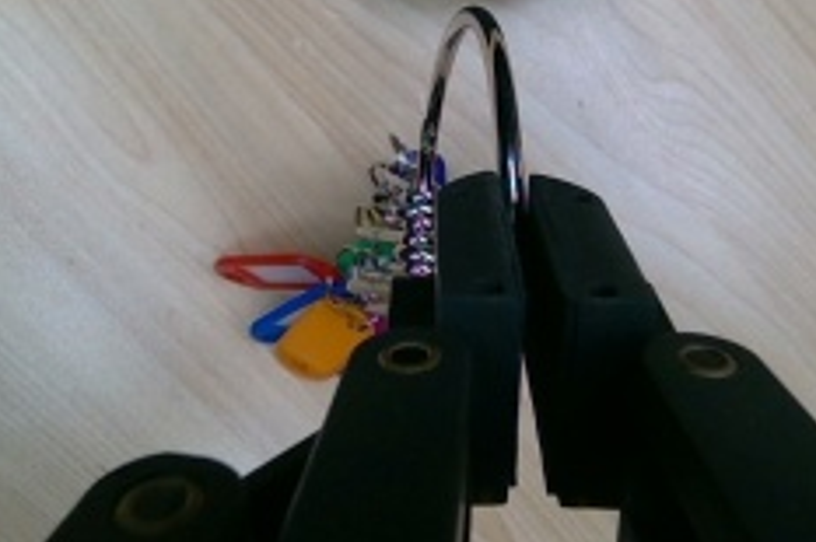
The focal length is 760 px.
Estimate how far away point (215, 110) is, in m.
0.248
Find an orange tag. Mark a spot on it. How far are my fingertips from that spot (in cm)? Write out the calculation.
Where the fingertips would meet: at (510, 257), depth ≈ 11.2 cm
Orange tag: at (334, 326), depth ≈ 25.3 cm
Ahead = object depth - fingertip depth = 25.3 - 11.2 = 14.1 cm
Right of the fingertips ≈ -4.7 cm
Down from the fingertips ≈ 3.1 cm
Total distance = √(ahead² + right² + down²) = √(14.1² + (-4.7)² + 3.1²) = 15.2 cm
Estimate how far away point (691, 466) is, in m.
0.061
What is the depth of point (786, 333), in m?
0.303
